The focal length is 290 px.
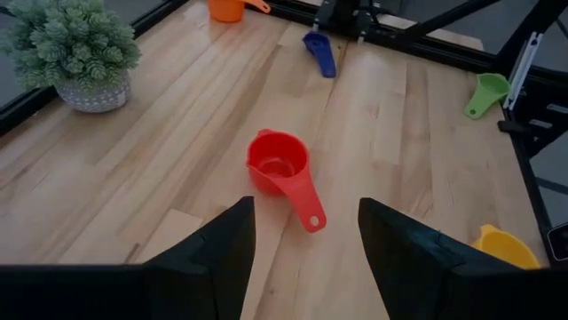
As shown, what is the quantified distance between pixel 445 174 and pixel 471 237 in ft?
0.34

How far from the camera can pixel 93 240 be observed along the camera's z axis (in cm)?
31.0

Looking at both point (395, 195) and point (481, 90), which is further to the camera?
point (481, 90)

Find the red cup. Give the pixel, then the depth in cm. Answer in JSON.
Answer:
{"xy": [283, 171], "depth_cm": 40.0}

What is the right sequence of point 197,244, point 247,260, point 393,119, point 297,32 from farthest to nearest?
point 297,32 > point 393,119 > point 247,260 > point 197,244

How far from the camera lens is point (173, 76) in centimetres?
49.8

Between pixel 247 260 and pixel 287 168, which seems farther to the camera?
pixel 287 168

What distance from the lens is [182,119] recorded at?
43.7cm

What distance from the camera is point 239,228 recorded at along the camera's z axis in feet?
0.26

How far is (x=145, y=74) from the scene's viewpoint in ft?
1.61

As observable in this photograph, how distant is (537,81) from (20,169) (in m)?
0.94

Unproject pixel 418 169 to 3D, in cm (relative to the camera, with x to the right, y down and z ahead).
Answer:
(20.3, 0.9, 43.9)

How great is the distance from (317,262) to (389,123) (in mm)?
287

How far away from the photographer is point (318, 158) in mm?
425

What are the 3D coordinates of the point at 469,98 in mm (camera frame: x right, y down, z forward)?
(373, -132, 580)

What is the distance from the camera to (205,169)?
0.39 meters

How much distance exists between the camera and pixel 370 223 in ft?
0.31
